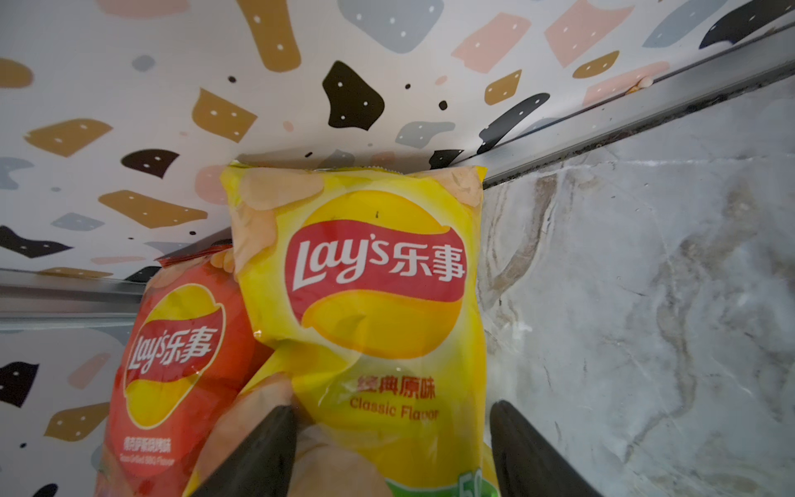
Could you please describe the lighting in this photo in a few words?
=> Rather dim, with soft reflections.
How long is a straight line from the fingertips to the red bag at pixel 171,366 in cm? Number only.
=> 14.4
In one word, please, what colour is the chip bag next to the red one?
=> Yellow
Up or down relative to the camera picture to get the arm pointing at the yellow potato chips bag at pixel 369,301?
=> up
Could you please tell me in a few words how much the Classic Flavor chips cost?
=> Sorry, the photo can't tell.
